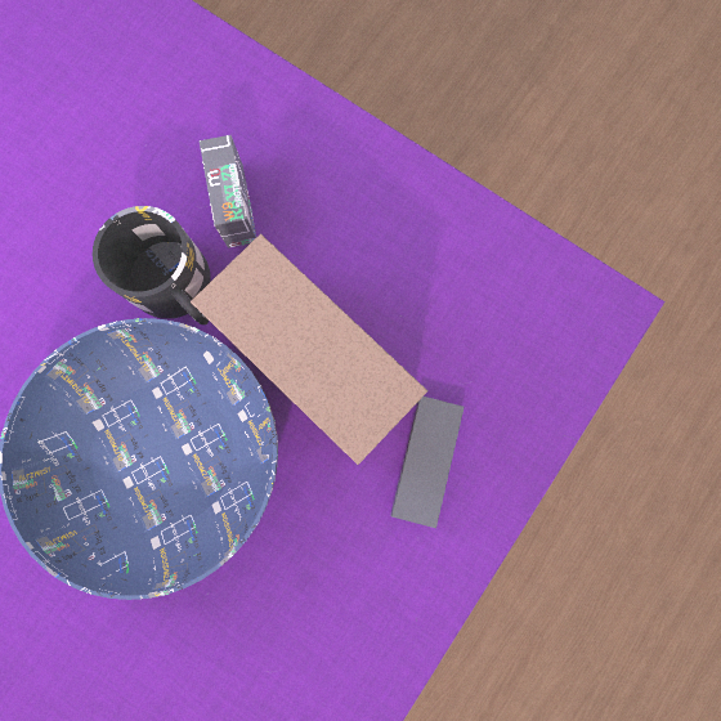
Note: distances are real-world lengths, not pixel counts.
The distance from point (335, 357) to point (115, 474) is 26.8 centimeters.
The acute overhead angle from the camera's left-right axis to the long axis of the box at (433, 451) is 76 degrees.
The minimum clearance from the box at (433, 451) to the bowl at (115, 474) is 11.5 centimeters.
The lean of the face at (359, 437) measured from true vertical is 90 degrees.
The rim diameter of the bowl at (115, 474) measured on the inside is 23.2 centimeters.
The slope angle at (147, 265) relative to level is 0 degrees.
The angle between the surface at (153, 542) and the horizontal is 30 degrees.
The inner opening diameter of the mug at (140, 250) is 7.4 centimeters.
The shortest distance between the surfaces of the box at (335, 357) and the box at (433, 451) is 0.4 centimeters.
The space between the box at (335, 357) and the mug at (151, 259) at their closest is 0.9 centimeters.
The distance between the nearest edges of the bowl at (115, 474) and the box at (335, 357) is 0.5 centimeters.
